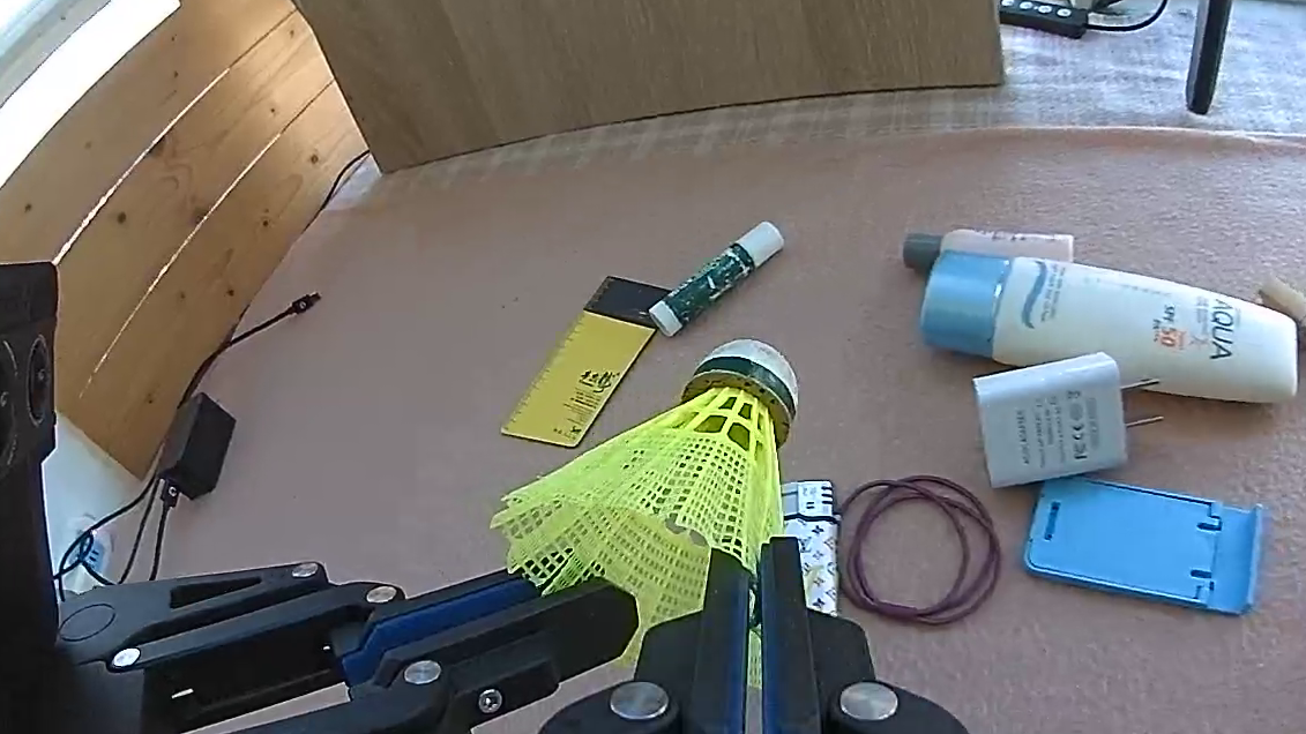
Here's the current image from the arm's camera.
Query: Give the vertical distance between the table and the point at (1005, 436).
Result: about 2.5 centimeters
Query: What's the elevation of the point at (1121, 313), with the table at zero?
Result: about 2.7 centimeters
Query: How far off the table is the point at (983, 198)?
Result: about 0.0 centimeters
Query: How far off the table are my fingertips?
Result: about 10.5 centimeters
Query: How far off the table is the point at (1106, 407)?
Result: about 2.8 centimeters
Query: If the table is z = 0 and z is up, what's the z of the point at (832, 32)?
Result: about 4.1 centimeters
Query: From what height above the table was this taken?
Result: about 22.2 centimeters
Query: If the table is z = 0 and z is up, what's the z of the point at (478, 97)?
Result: about 4.6 centimeters
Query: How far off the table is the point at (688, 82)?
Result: about 2.1 centimeters
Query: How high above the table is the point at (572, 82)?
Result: about 3.8 centimeters
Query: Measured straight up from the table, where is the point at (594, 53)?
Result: about 5.5 centimeters
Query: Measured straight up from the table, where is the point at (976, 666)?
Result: about 0.0 centimeters
